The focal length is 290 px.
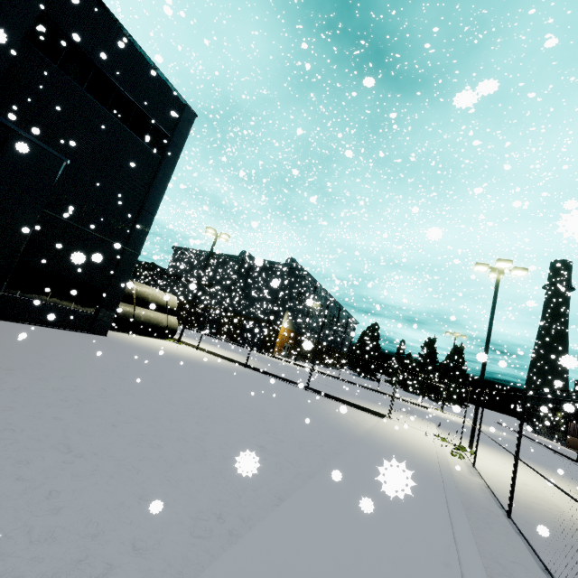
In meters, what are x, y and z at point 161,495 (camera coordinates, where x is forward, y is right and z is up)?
(4.03, -1.78, -2.88)

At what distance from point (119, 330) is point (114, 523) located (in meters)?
19.5

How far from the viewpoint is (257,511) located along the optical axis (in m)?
4.33

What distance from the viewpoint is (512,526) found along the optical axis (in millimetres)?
6742

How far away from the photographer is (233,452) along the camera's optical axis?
6.16m

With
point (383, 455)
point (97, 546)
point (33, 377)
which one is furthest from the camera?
point (383, 455)

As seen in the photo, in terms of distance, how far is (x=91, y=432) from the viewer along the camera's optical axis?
5.21 m

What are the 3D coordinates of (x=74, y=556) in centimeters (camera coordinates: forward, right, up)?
(275, -204, -255)

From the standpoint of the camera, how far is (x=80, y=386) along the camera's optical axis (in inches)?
290

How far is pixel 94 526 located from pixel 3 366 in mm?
6345

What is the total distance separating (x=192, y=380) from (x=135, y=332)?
39.0 feet

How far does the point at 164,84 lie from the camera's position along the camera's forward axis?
17.1 meters

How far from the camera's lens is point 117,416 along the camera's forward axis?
20.3 ft

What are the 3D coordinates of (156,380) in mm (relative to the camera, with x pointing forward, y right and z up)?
(10141, -4643, -3216)

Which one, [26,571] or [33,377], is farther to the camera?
[33,377]

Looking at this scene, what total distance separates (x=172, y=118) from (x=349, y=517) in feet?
69.0

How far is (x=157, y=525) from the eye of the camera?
346 centimetres

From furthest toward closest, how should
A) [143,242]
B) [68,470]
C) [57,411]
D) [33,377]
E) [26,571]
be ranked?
[143,242]
[33,377]
[57,411]
[68,470]
[26,571]

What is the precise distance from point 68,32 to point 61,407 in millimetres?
16233

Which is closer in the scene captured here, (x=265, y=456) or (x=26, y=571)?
(x=26, y=571)

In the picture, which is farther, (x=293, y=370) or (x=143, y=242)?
(x=293, y=370)

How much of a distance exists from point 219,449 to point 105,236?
14191mm

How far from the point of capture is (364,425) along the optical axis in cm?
1317
